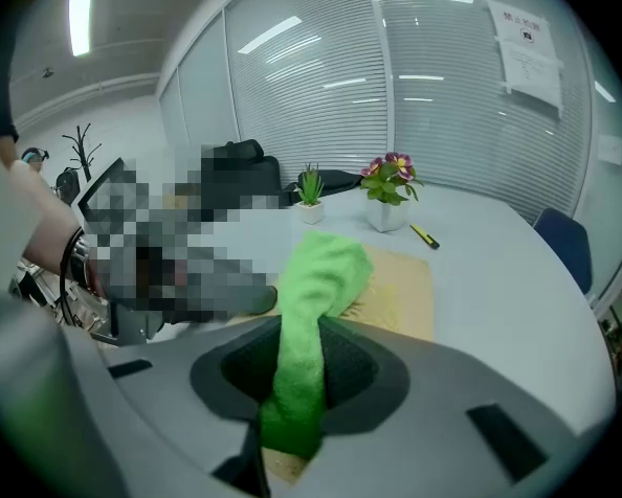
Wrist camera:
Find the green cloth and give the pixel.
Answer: (318, 279)
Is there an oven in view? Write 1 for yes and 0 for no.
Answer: 0
